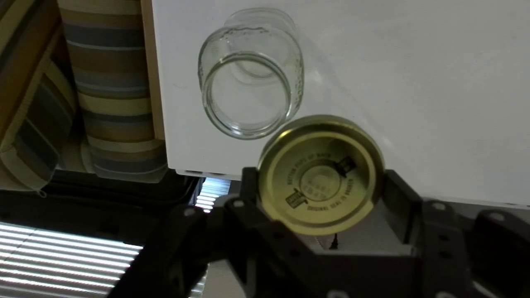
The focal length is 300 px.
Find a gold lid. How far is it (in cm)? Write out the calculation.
Location: (320, 211)
Opposite edges: (260, 167), (378, 186)
Size in the image = sqrt((378 - 260)^2 + (186 - 167)^2) = 120 px
Actual size: about 6.2 cm
Distance from the camera = focal length * actual size / size in the image = 300 * 6.2 / 120 = 15.5 cm
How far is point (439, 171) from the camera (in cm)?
42.1
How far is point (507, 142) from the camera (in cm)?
39.1
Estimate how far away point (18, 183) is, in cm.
38.7
